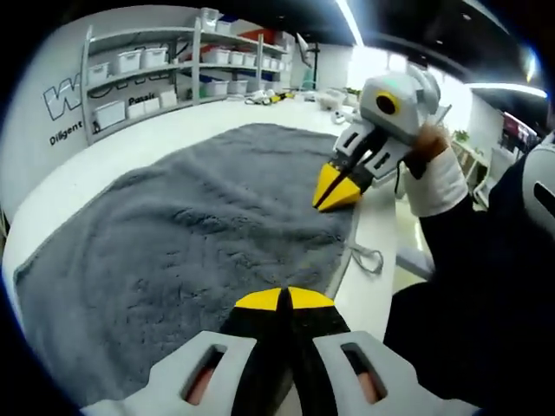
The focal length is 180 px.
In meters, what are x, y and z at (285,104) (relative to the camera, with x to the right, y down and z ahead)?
(0.032, -0.636, 1.013)

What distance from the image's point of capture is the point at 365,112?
0.578ft

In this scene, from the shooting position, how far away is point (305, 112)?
0.788m

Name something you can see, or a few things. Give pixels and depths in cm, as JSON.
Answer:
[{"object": "grey towel", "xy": [199, 225], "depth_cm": 16.5}, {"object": "white table", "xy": [130, 143], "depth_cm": 41.3}]

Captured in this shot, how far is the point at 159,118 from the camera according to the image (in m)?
0.749

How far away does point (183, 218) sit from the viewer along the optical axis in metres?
0.169

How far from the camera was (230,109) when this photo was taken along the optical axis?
78.8 cm

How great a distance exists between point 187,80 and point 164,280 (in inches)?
128.34

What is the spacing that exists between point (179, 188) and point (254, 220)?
11.7 centimetres

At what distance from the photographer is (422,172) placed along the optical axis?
18.3 centimetres

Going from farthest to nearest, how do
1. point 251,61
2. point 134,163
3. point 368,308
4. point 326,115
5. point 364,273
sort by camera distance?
1. point 251,61
2. point 326,115
3. point 134,163
4. point 364,273
5. point 368,308

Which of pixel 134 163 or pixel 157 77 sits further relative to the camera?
pixel 157 77

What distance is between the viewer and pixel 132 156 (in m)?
0.318

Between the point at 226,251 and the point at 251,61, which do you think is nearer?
the point at 226,251

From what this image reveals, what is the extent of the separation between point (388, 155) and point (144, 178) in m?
0.336

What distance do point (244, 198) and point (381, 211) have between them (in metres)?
0.171

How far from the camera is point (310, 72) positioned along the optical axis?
159.1 centimetres

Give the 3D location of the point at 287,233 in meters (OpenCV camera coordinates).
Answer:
(0.006, 0.024, 0.167)
